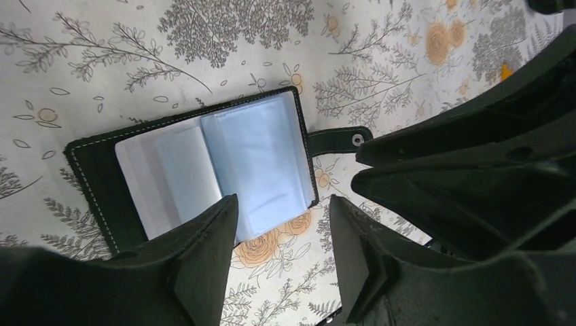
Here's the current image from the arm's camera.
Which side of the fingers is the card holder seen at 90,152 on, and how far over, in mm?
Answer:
Left by 111 mm
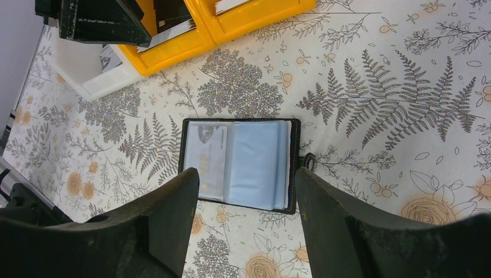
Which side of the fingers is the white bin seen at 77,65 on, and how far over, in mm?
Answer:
Left by 278 mm
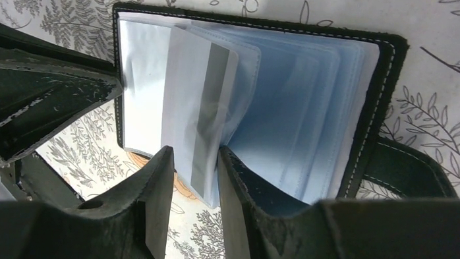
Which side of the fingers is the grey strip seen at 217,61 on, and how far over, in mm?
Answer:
Right by 11 mm
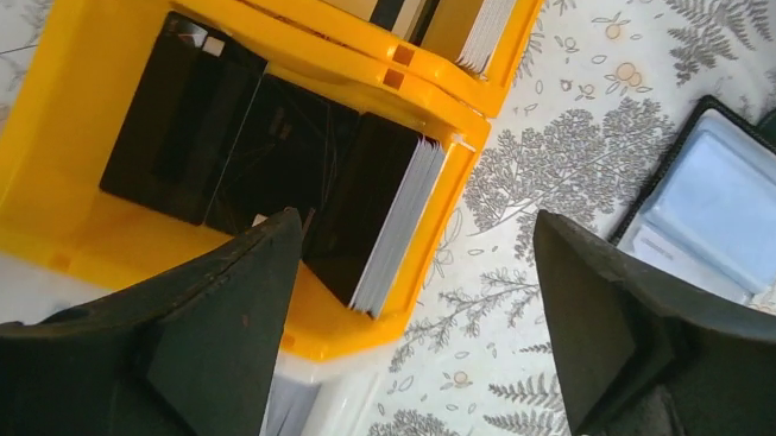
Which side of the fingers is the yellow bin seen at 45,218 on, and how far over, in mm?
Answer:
Left by 145 mm
